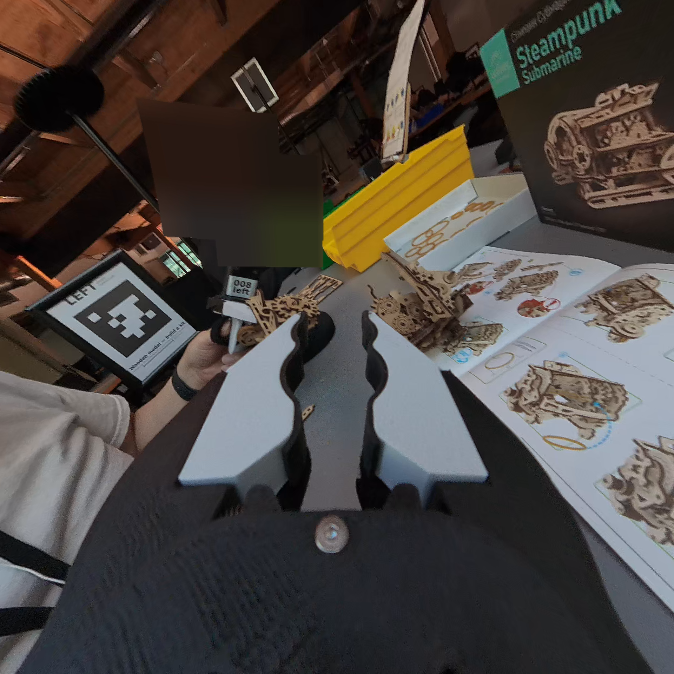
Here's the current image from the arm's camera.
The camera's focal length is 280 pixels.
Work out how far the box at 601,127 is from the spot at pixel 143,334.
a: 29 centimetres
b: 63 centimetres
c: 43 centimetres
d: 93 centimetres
d: 93 centimetres

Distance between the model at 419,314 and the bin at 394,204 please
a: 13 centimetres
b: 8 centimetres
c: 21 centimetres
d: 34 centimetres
d: 34 centimetres

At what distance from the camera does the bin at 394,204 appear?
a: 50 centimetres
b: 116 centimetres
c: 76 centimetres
a: 50 centimetres

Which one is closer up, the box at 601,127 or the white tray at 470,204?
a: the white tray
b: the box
b: the box

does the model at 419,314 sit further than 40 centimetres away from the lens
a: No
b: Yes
a: No

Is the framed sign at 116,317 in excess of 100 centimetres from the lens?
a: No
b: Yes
a: No

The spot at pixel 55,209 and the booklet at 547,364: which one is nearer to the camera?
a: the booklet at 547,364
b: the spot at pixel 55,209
a: the booklet at 547,364

